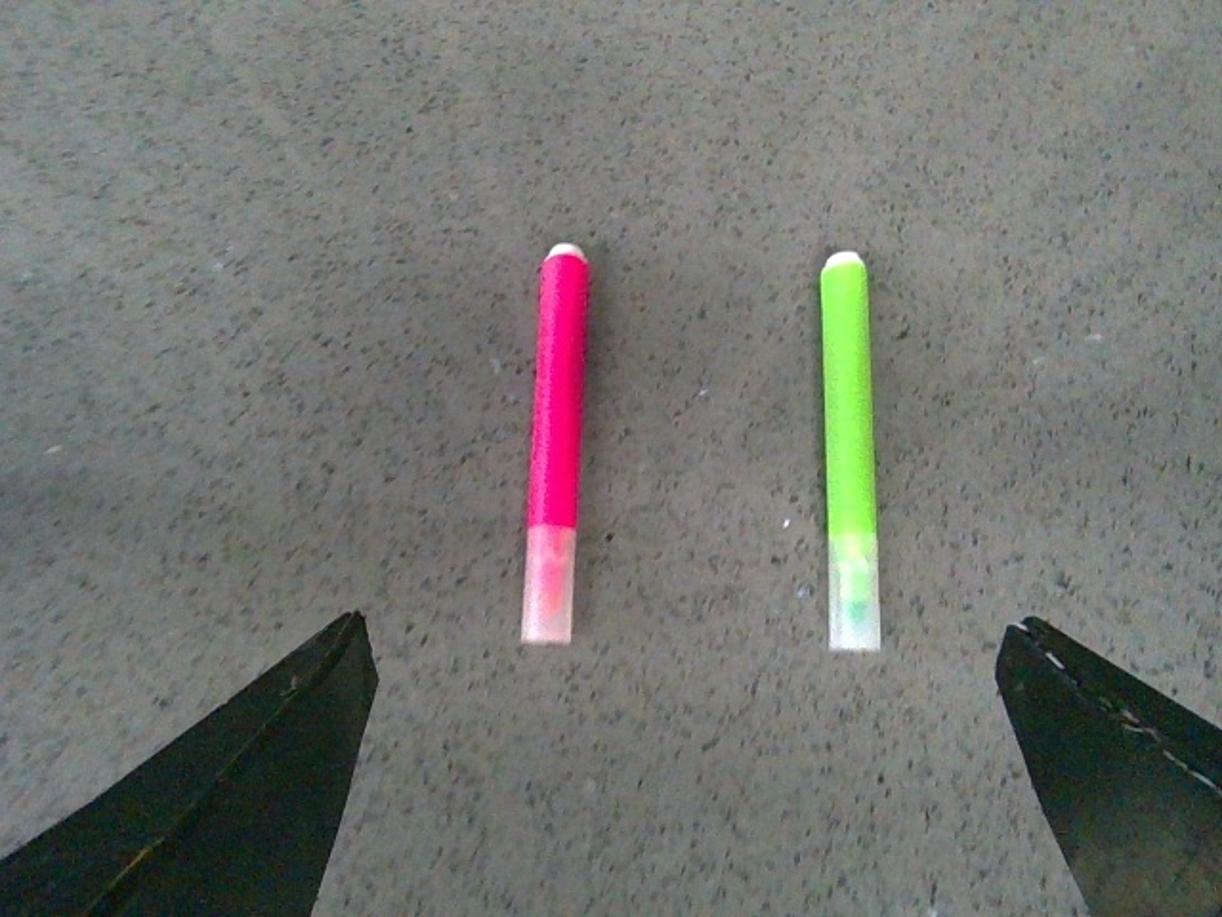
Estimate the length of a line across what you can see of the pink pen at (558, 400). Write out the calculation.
Real size ≈ 12.7 cm
Endpoints: (546, 641), (566, 245)
Size in pixels = sqrt((566 - 546)^2 + (641 - 245)^2) = 397 px
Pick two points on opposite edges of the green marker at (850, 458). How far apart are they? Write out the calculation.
Real size ≈ 12.7 cm
Endpoints: (845, 252), (855, 650)
Size in pixels = sqrt((855 - 845)^2 + (650 - 252)^2) = 398 px
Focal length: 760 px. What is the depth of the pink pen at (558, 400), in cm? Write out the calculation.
Distance = focal length * real size / size in pixels = 760 * 12.7 / 397 = 24.3 cm
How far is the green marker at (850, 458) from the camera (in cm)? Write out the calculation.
Distance = focal length * real size / size in pixels = 760 * 12.7 / 398 = 24.3 cm
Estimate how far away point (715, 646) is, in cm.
23.4
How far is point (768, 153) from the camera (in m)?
0.274
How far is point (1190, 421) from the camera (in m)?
0.249
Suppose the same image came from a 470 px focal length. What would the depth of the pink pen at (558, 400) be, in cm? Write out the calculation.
Distance = focal length * real size / size in pixels = 470 * 12.7 / 397 = 15.0 cm
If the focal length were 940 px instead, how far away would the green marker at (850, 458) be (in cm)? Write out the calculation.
Distance = focal length * real size / size in pixels = 940 * 12.7 / 398 = 30.0 cm
